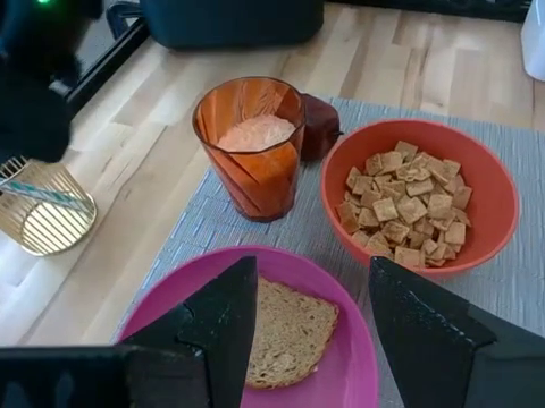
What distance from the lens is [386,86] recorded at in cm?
46.5

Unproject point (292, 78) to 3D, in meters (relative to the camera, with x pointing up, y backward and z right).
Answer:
(0.165, -0.486, 0.026)

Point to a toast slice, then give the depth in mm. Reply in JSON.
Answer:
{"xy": [288, 333], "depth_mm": 275}

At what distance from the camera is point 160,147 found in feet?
1.405

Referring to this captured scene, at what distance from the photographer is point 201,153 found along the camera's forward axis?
419 millimetres

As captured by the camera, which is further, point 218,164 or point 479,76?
point 479,76

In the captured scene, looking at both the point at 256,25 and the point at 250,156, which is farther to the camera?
the point at 256,25

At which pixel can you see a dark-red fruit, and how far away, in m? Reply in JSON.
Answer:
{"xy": [319, 119], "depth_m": 0.368}

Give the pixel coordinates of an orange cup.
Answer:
(253, 143)

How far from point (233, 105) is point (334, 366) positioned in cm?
22.6

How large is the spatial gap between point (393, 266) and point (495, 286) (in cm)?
27.1

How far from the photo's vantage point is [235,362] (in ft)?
0.256

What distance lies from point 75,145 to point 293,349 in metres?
0.352

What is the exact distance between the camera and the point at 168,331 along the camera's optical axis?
0.063 m

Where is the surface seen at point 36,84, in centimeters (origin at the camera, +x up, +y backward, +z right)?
(5.8, -17.9, -11.4)

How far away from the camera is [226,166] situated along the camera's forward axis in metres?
0.282

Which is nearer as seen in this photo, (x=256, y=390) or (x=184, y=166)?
(x=256, y=390)

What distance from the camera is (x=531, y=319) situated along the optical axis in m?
0.290

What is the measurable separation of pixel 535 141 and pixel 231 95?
33.8 cm

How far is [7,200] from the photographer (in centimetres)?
31.7
